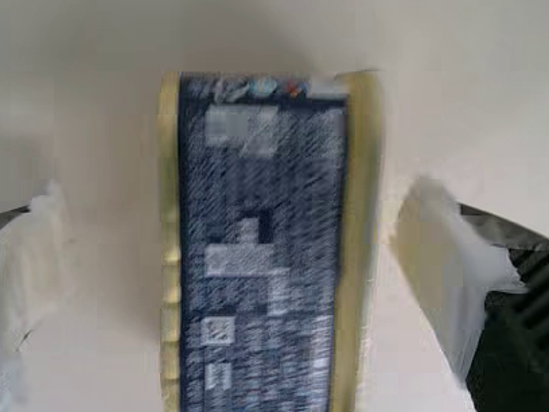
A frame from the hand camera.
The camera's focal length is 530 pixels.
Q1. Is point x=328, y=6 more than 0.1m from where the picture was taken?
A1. yes

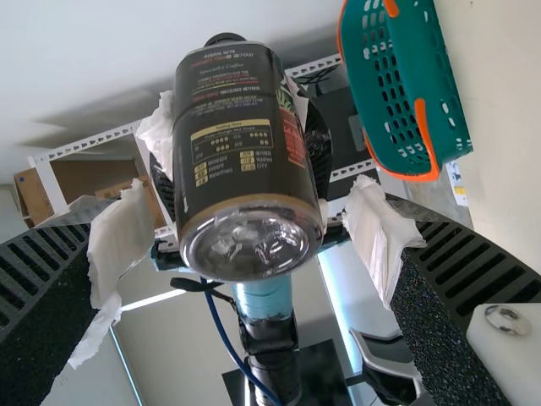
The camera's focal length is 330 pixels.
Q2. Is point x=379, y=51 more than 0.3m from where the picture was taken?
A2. yes

